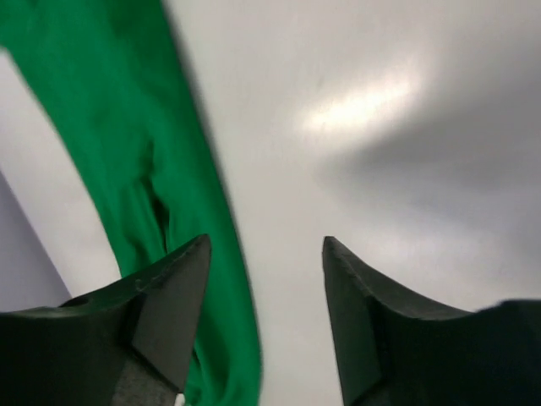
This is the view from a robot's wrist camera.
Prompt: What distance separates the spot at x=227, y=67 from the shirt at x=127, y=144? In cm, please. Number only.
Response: 12.2

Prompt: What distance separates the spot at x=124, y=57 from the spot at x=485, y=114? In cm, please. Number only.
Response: 21.9

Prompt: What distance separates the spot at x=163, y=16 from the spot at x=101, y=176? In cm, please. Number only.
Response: 17.8

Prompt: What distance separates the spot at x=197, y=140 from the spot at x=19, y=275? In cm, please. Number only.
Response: 63.8

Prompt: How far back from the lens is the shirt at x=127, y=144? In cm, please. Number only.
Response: 26.9

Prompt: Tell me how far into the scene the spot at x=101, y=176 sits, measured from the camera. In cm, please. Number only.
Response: 32.0

